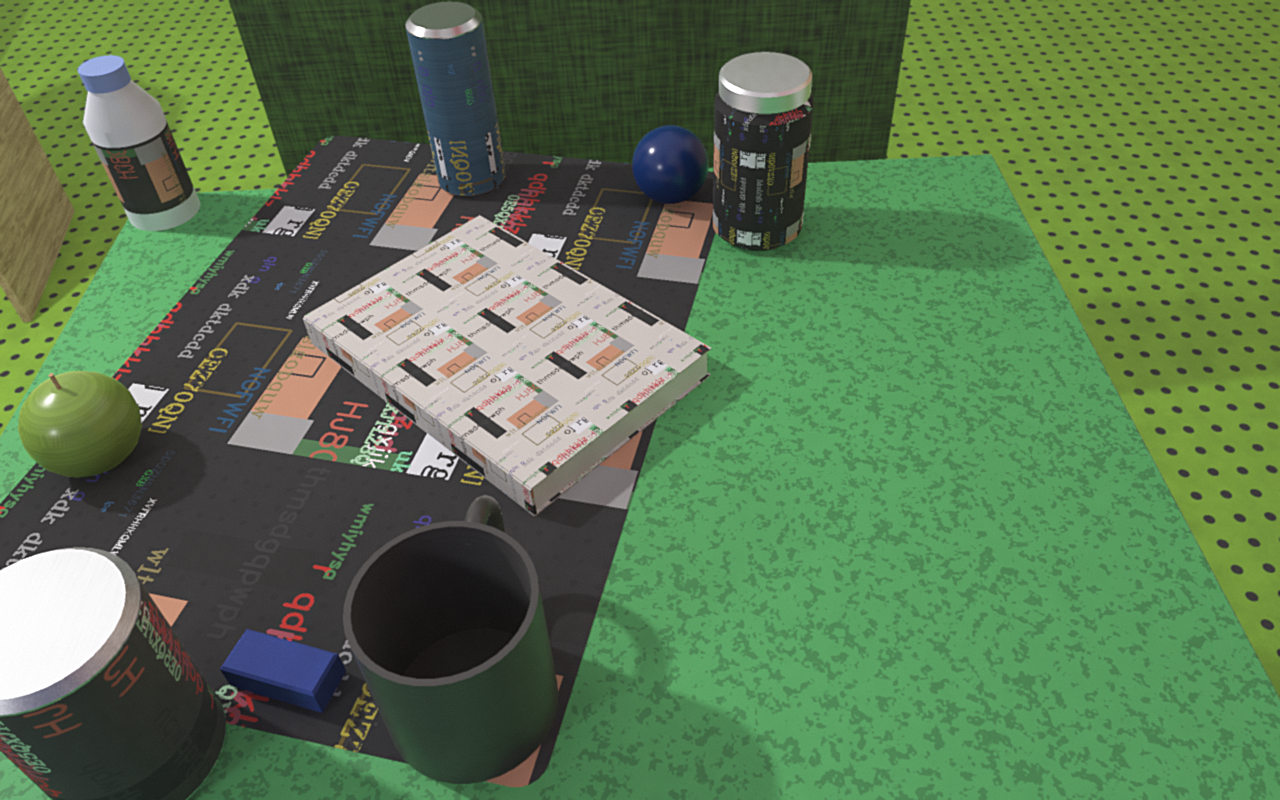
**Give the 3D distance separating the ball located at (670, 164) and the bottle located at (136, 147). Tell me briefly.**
Roughly 38.1 cm.

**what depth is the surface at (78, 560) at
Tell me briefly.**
It's about 39.7 cm away.

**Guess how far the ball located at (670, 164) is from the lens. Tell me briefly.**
It's about 71.2 cm away.

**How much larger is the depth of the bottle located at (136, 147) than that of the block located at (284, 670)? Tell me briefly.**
By about 24.6 cm.

